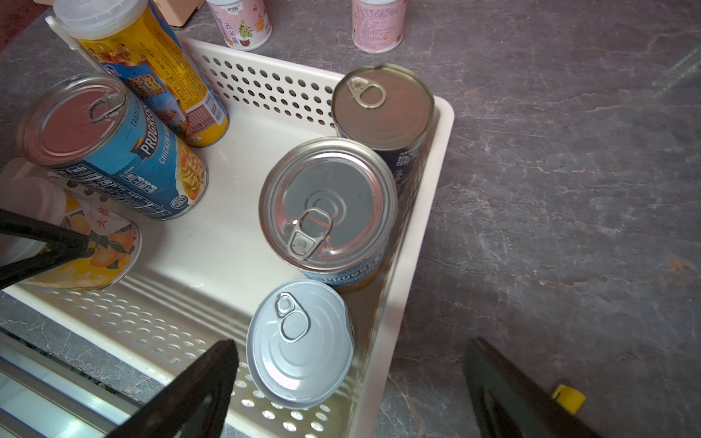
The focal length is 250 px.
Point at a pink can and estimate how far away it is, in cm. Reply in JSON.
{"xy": [378, 15], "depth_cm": 31.1}
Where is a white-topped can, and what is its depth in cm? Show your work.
Position in the image: (242, 19)
Opposite edges: (218, 25), (271, 25)
Apparent span = 271 − 218 = 53 px
Real span ≈ 7.4 cm
Distance from the camera = focal length × real span / apparent span = 250 × 7.4 / 53 = 34.9 cm
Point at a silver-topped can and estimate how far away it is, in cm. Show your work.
Position in the image: (383, 99)
Opposite edges: (346, 75), (420, 147)
Apparent span = √((420 − 346)² + (147 − 75)²) = 103 px
Real span ≈ 7.8 cm
Distance from the camera = focal length × real span / apparent span = 250 × 7.8 / 103 = 18.9 cm
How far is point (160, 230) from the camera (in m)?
0.275
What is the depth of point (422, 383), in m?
0.209
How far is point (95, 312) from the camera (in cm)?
18.4
